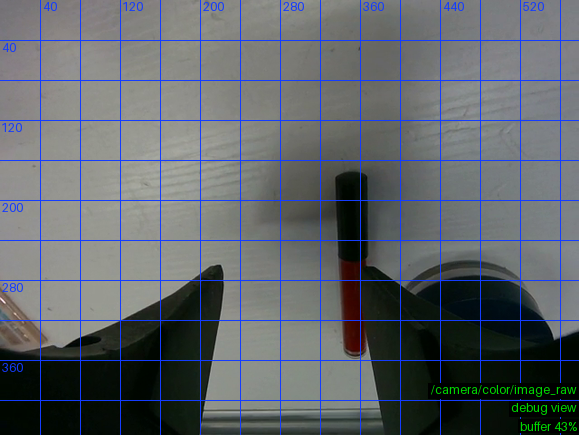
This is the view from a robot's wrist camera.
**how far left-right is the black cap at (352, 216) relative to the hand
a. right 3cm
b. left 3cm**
a

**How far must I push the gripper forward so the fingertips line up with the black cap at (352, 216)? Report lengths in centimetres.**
2cm

